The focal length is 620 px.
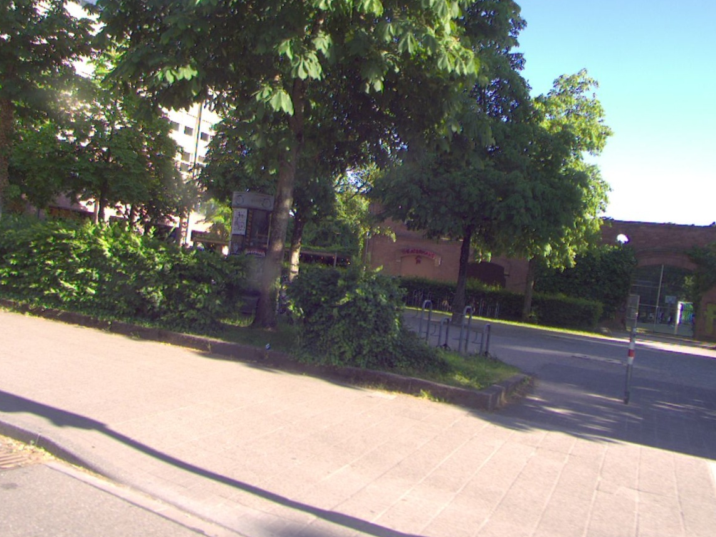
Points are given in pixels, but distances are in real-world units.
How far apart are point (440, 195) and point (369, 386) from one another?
467 inches

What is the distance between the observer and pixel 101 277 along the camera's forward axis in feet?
33.8

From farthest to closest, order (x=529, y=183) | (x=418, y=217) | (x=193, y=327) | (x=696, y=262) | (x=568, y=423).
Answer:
(x=696, y=262) > (x=418, y=217) > (x=529, y=183) > (x=193, y=327) > (x=568, y=423)

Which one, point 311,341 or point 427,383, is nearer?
point 427,383

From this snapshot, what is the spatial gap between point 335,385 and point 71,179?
76.6 feet

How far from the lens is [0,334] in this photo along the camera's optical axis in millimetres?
8549

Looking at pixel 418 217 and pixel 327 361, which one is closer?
pixel 327 361

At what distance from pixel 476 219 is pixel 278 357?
38.9ft

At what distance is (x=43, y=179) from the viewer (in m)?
26.9

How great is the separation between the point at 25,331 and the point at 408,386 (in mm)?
5811

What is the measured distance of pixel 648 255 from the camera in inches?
1440

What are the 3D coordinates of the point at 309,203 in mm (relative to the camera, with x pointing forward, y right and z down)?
(22987, -1824, -2317)

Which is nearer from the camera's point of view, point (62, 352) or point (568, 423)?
point (568, 423)

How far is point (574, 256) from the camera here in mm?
32428

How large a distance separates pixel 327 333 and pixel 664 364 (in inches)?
412

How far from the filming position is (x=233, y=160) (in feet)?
82.0

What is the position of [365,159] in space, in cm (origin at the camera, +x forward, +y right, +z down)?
(1420, 16, -240)

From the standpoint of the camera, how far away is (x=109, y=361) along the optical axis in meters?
7.56

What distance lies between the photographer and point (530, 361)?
12.6m

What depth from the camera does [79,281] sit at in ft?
34.0

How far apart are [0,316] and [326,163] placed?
22.7ft

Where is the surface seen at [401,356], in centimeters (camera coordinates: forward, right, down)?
(852, 59, 117)

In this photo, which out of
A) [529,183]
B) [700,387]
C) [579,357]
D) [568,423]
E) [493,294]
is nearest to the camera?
[568,423]
